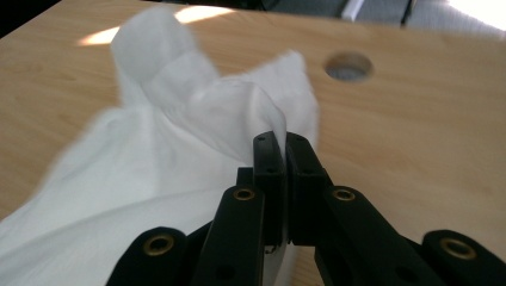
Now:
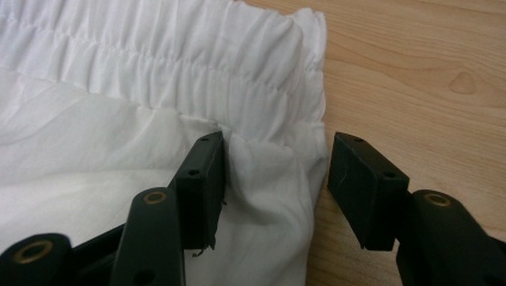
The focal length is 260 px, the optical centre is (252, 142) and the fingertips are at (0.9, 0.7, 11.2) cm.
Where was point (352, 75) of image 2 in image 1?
[330, 161]
